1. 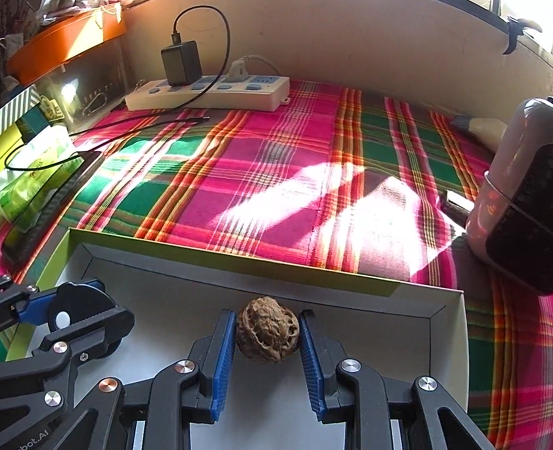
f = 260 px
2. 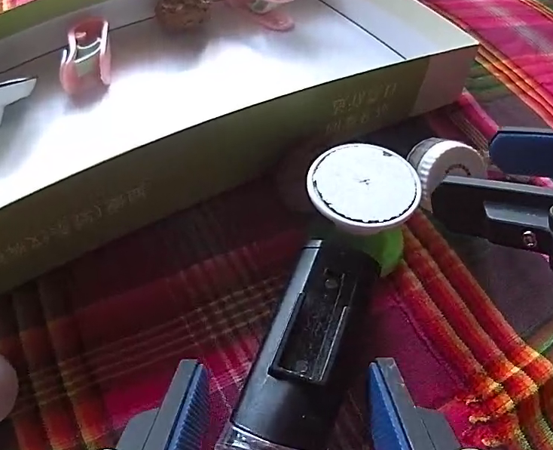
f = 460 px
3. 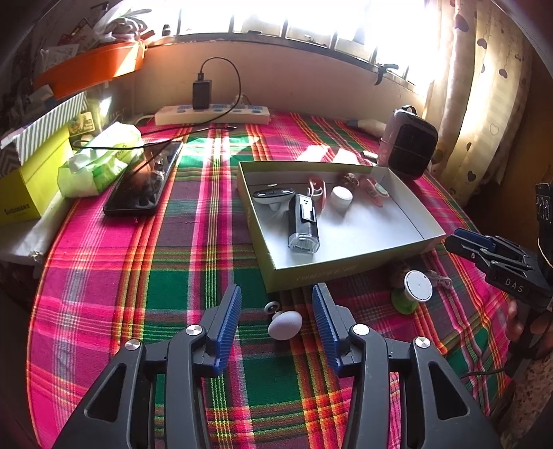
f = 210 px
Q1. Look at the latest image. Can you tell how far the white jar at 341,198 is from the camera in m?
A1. 0.24

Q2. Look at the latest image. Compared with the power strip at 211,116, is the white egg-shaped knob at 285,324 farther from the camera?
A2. No

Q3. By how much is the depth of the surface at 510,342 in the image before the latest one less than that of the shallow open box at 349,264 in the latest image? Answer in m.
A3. 0.03

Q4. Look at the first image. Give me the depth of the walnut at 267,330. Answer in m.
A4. 0.10

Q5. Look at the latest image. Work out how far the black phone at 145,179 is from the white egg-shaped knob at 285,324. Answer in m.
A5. 0.23

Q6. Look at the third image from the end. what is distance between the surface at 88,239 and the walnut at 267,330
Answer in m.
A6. 0.13

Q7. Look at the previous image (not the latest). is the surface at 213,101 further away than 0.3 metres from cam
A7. No

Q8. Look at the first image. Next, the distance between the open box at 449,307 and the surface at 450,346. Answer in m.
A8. 0.02

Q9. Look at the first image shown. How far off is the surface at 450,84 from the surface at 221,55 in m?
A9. 0.38

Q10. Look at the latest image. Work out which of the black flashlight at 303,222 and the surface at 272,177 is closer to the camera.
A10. black flashlight at 303,222

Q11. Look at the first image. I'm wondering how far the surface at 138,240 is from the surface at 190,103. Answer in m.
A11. 0.26

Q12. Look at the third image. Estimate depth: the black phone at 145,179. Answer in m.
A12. 0.23

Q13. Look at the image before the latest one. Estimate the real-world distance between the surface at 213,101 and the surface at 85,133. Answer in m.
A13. 0.06

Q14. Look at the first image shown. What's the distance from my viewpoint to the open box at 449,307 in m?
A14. 0.11

